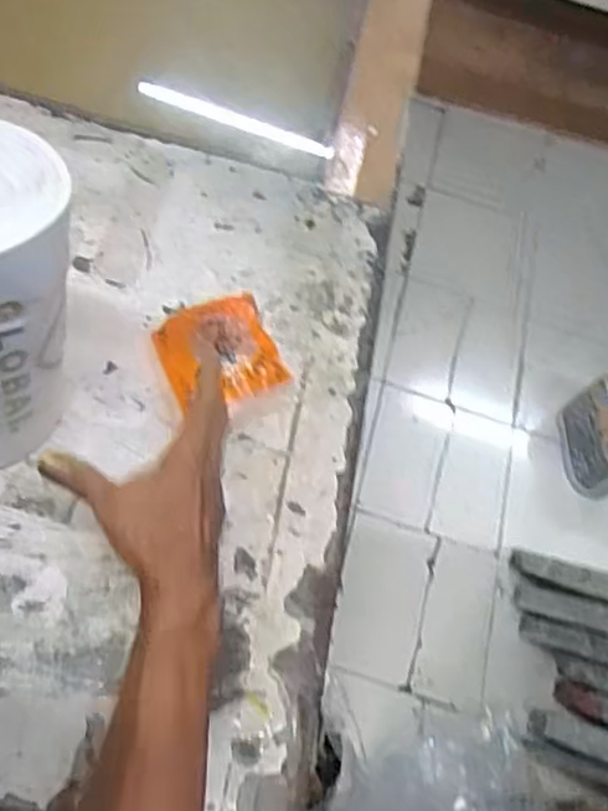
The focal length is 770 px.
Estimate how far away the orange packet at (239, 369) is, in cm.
71.2
